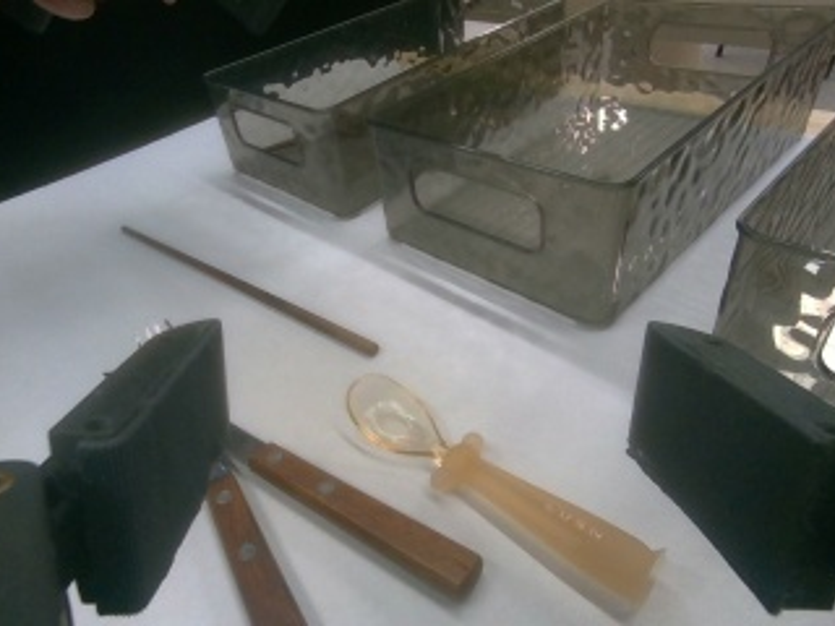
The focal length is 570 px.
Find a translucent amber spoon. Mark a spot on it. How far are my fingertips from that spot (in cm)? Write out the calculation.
Where the fingertips would meet: pixel (422, 346), depth: about 11.2 cm
Translucent amber spoon: pixel (583, 549), depth: about 17.9 cm
Forward = object depth - fingertip depth = 17.9 - 11.2 = 6.7 cm
Right of the fingertips: about 5.6 cm
Down from the fingertips: about 6.8 cm
Total distance = sqrt(forward^2 + right^2 + down^2) = sqrt(6.7^2 + 5.6^2 + 6.8^2) = 11.1 cm
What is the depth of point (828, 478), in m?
0.066
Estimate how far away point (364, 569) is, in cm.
19.6
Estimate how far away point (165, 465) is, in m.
0.075
